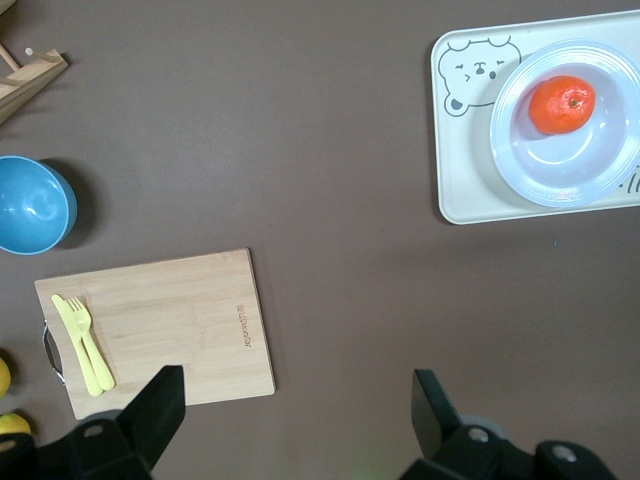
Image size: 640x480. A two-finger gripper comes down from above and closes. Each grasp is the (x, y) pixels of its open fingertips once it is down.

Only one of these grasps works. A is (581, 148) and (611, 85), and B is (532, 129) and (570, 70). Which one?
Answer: B

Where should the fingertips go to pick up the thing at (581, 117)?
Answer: [[553, 72], [564, 138]]

